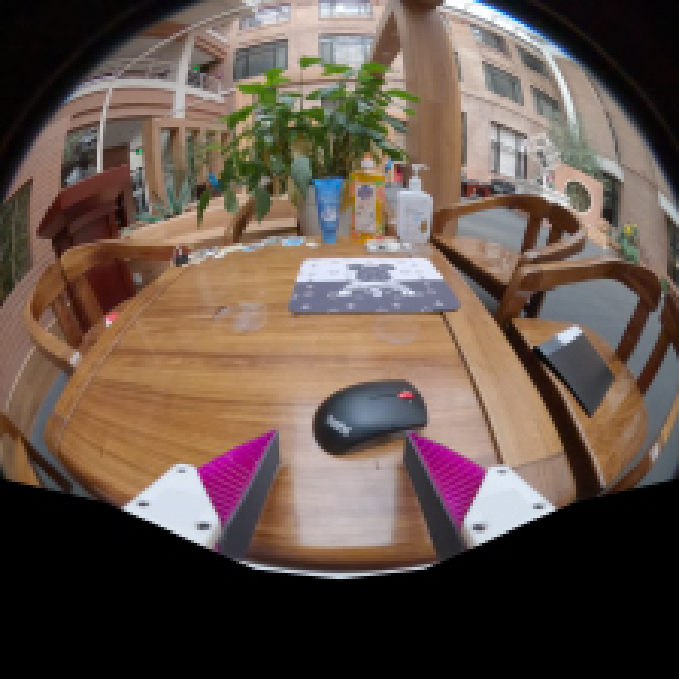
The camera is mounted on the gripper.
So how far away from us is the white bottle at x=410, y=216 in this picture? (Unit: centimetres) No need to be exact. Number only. 56
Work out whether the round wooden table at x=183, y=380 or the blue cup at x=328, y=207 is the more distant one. blue cup
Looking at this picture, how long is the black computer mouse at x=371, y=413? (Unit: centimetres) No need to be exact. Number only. 9
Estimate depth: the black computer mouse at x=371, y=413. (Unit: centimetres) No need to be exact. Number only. 20
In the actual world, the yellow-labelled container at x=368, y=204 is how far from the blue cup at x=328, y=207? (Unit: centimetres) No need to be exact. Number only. 9
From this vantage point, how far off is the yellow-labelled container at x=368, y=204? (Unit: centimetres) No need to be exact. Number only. 55
